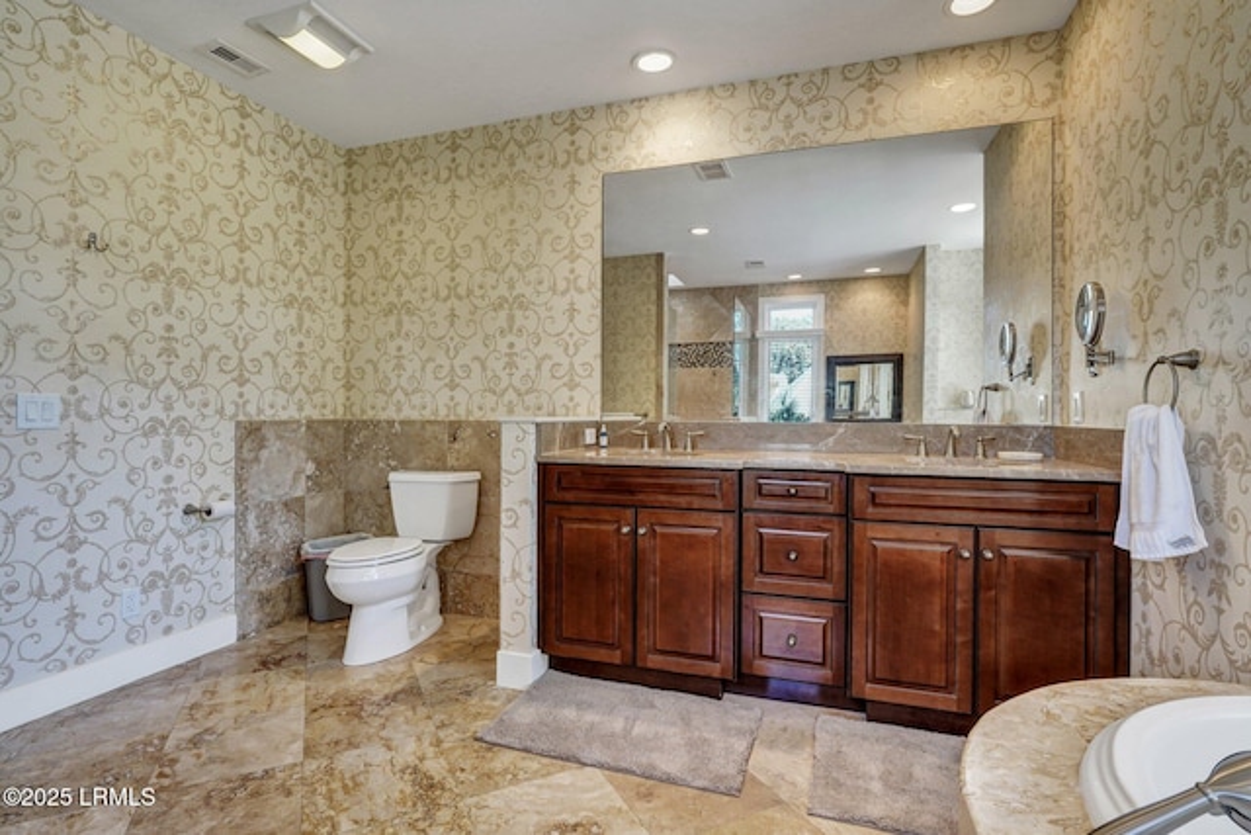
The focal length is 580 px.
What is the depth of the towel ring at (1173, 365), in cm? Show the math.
Edges: (1141, 403), (1201, 351)
True size ≈ 19.1 cm
Apparent size = √((1201 − 1141)² + (403 − 351)²) = 79 px
Distance = focal length × true size / apparent size = 580 × 19.1 / 79 = 140.2 cm
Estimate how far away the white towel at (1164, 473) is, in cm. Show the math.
Edges: (1133, 406), (1164, 561)
True size ≈ 37.8 cm
Apparent size = √((1164 − 1133)² + (561 − 406)²) = 158 px
Distance = focal length × true size / apparent size = 580 × 37.8 / 158 = 138.8 cm
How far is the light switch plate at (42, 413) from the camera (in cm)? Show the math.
Edges: (15, 410), (62, 410)
True size ≈ 16.5 cm
Apparent size = 62 − 15 = 47 px
Distance = focal length × true size / apparent size = 580 × 16.5 / 47 = 203.6 cm
